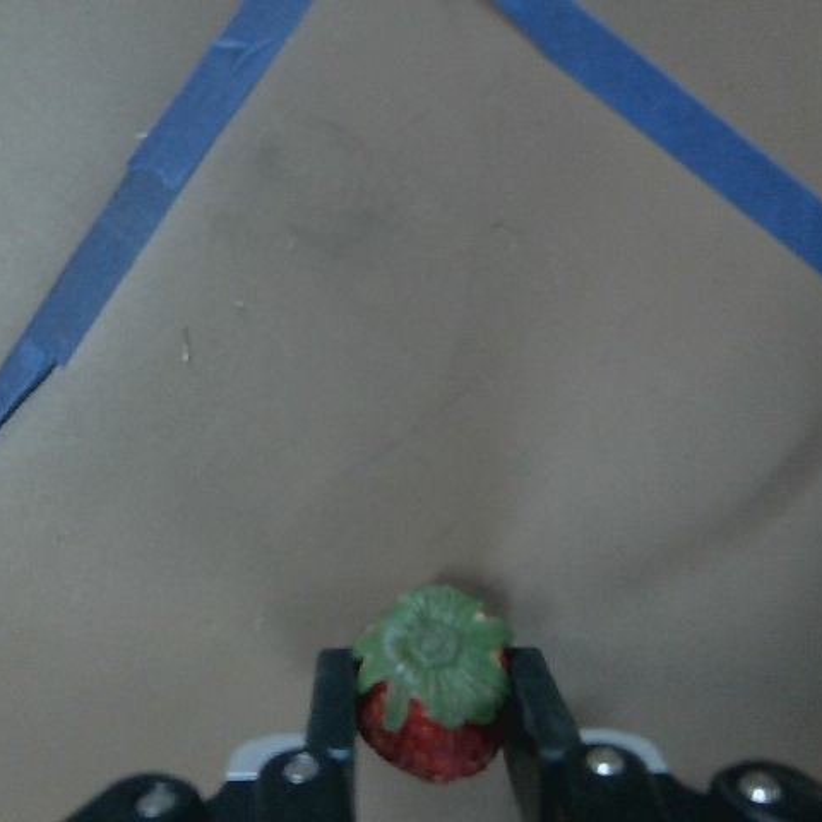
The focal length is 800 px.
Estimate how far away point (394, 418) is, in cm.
15.4
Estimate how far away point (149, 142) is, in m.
0.15
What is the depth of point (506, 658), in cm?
14.6
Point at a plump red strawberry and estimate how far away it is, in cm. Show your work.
Pixel: (432, 663)
Edge pixels: (432, 586), (432, 781)
Apparent size = 781 − 586 = 195 px
Physical size ≈ 3.4 cm
Distance = focal length × physical size ÷ apparent size = 800 × 3.4 ÷ 195 = 13.9 cm
